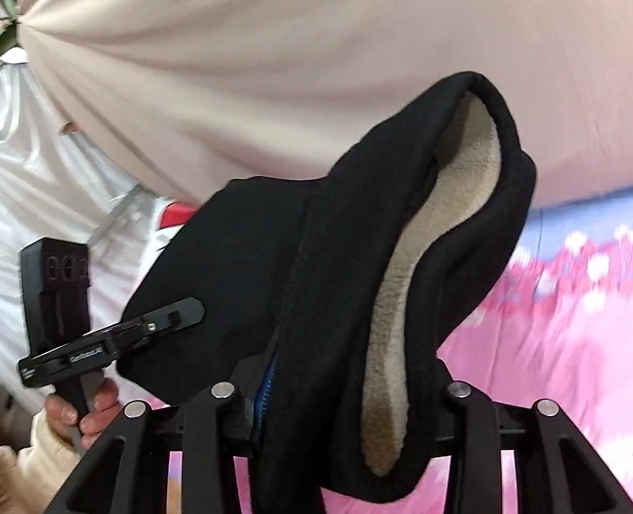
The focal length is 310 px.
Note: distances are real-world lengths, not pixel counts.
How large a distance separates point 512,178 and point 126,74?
652 millimetres

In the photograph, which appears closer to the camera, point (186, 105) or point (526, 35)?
point (526, 35)

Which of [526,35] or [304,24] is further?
[304,24]

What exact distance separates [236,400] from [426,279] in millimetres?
61

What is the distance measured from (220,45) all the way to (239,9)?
0.225 feet

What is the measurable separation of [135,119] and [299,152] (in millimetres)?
408

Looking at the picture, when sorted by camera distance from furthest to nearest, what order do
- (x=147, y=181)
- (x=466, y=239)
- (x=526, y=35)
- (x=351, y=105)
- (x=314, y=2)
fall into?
(x=147, y=181) > (x=351, y=105) > (x=314, y=2) > (x=526, y=35) > (x=466, y=239)

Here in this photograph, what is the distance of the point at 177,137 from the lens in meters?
0.569

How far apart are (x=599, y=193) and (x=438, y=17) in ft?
1.247

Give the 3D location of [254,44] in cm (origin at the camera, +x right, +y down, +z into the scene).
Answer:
(-9.0, -28.6, 33.7)

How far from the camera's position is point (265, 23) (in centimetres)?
30.5

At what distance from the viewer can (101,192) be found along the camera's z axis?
0.745 m

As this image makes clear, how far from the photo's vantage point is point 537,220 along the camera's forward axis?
1.316 ft

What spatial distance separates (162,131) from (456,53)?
573mm

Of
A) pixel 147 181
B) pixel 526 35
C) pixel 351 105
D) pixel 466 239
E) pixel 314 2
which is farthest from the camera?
pixel 147 181

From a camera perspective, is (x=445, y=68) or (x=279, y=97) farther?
(x=279, y=97)

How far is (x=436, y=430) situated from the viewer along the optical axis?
6.4cm

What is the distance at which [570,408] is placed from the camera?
219mm

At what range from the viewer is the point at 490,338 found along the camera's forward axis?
35.9cm

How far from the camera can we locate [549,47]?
198 mm

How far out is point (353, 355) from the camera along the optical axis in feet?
0.244

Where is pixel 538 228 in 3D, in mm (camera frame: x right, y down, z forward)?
(353, -45, 394)

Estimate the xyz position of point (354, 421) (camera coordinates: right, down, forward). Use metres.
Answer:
(0.009, 0.043, 0.072)
